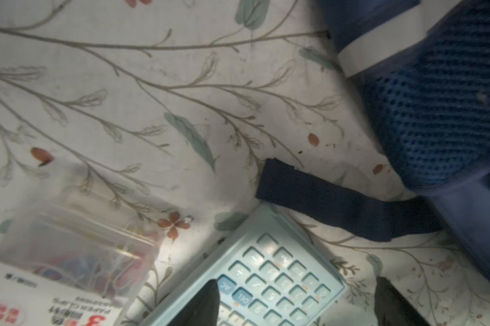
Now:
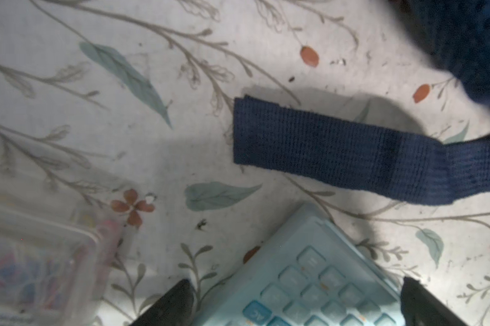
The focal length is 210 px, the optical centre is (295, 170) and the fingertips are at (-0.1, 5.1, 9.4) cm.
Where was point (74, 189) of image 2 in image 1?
[132, 208]
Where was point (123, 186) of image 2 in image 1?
[170, 209]
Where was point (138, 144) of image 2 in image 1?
[188, 181]
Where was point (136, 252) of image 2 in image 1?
[168, 257]
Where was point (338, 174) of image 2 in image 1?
[323, 216]
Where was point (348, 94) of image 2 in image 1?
[334, 164]
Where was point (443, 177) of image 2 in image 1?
[384, 225]
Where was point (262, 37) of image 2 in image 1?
[286, 125]
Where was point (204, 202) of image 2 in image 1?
[227, 224]
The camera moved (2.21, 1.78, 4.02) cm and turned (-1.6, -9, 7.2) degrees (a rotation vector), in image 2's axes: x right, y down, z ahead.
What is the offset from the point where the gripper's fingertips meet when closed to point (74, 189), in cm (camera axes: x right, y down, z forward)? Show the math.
Match in image 1: (132, 208)
Lens distortion: small
Corrected for the turn = (132, 208) rotated by (1.6, 9, -7.2) degrees = (185, 215)
Parallax in x = 185 - 74 = 111 px
Pixels from centre = 185 - 295 = -110 px
Depth = (focal length * move right - pixels from centre * move ahead) / parallax = (210 * 2.21 - (-110) * 4.02) / 111 = (464.1 - (-442.2)) / 111 = 906.3 / 111 = 8.2 cm
Right of the camera = (x - centre x) * depth / focal length = (74 - 295) * 8.2 / 210 = -8.6 cm
Down from the camera = (y - centre y) * depth / focal length = (189 - 170) * 8.2 / 210 = 0.7 cm
Offset = (right, down, depth) - fingertips = (-8.6, 0.7, 8.2) - (-0.1, 5.1, 9.4) = (-8.5, -4.4, -1.2) cm
Between the fingers? no
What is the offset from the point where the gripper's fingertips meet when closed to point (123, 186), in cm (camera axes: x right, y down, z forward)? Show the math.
Match in image 1: (170, 209)
Lens distortion: small
Corrected for the turn = (170, 209) rotated by (1.6, 9, -7.2) degrees = (217, 213)
Parallax in x = 217 - 123 = 94 px
Pixels from centre = 217 - 295 = -78 px
Depth = (focal length * move right - pixels from centre * move ahead) / parallax = (210 * 2.21 - (-78) * 4.02) / 94 = (464.1 - (-313.56)) / 94 = 777.66 / 94 = 8.3 cm
Right of the camera = (x - centre x) * depth / focal length = (123 - 295) * 8.3 / 210 = -6.8 cm
Down from the camera = (y - centre y) * depth / focal length = (186 - 170) * 8.3 / 210 = 0.6 cm
Offset = (right, down, depth) - fingertips = (-6.8, 0.6, 8.3) - (-0.1, 5.1, 9.4) = (-6.7, -4.5, -1.1) cm
Between the fingers? no
